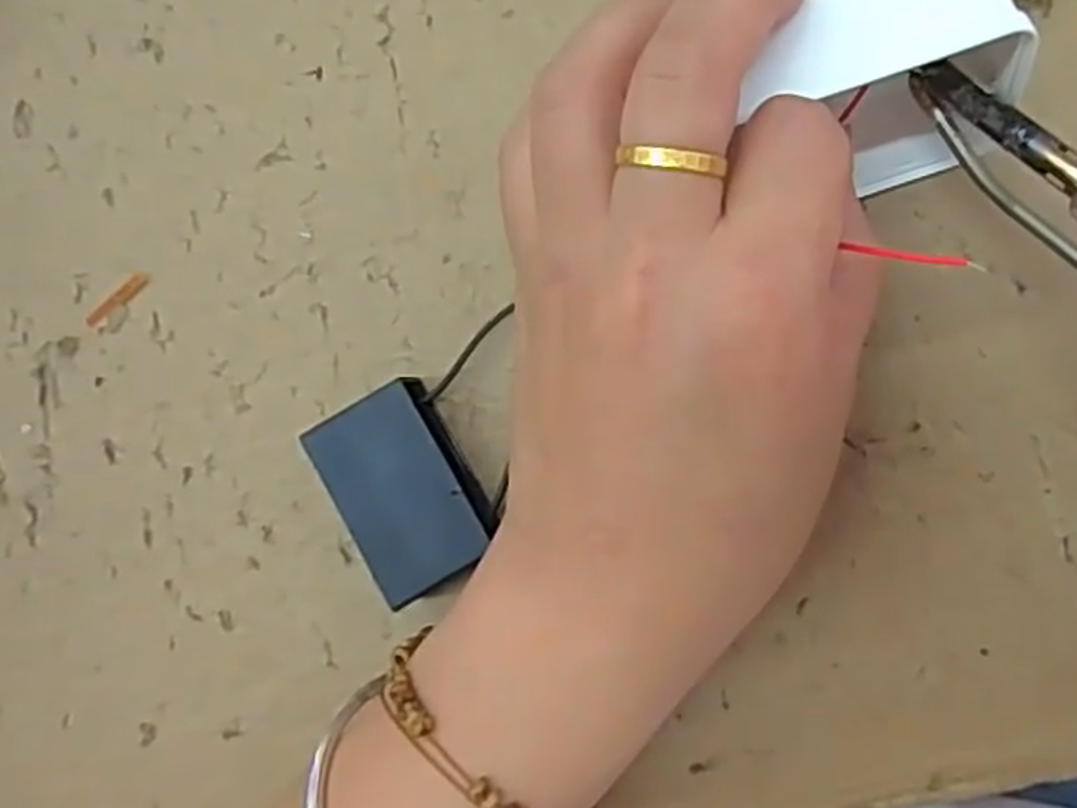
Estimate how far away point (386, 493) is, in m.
0.23
